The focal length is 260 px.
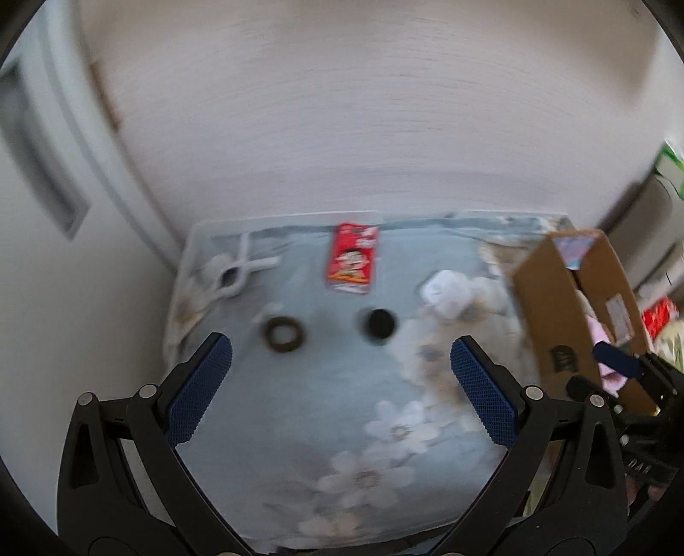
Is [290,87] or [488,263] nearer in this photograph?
[290,87]

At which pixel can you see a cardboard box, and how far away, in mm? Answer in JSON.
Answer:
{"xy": [551, 308], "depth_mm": 249}

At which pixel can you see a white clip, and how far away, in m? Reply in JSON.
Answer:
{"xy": [233, 273], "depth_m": 0.332}

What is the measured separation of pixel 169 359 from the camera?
0.817ft

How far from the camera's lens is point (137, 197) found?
0.252 m

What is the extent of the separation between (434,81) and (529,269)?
10.31 inches

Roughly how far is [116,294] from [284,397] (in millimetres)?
239

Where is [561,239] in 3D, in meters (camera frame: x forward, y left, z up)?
(0.255, -0.280, 0.037)

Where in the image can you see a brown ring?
(284, 334)

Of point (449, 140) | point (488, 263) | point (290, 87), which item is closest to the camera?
point (290, 87)

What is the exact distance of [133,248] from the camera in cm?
26.9

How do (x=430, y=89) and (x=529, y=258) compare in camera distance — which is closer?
(x=430, y=89)

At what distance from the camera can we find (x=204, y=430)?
0.711 ft

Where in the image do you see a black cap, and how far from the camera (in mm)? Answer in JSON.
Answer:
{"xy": [380, 323], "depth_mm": 292}

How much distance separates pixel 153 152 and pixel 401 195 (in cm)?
31.7

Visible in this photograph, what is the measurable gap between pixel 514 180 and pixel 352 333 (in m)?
0.309

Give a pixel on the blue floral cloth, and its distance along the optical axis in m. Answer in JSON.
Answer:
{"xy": [334, 406], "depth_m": 0.244}

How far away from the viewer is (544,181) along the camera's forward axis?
307mm

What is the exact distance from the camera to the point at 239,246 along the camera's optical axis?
35.4 centimetres

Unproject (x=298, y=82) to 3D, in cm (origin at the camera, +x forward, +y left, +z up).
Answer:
(19.7, 4.1, 16.9)

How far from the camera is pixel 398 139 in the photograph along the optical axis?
25.9 cm

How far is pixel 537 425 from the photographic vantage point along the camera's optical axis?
0.048 m

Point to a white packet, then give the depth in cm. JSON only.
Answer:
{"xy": [447, 293], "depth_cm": 31.0}
